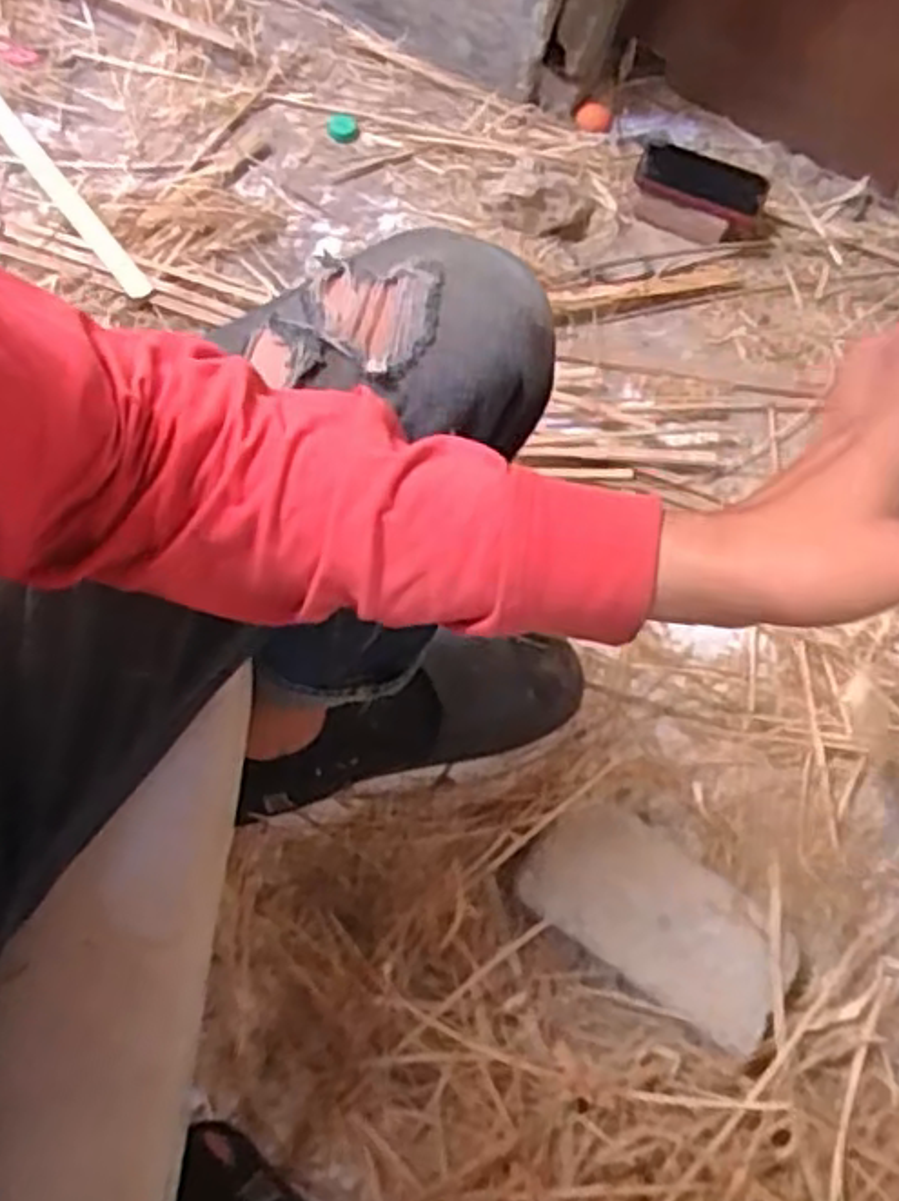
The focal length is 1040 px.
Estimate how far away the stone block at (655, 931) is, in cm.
82.1
